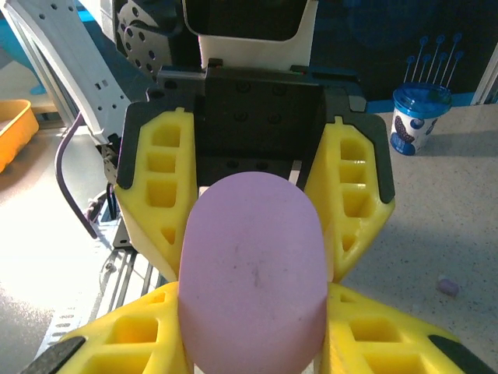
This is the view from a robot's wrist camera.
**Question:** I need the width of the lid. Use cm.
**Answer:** ~9.1 centimetres

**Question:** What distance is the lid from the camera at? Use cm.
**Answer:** ~51.9 centimetres

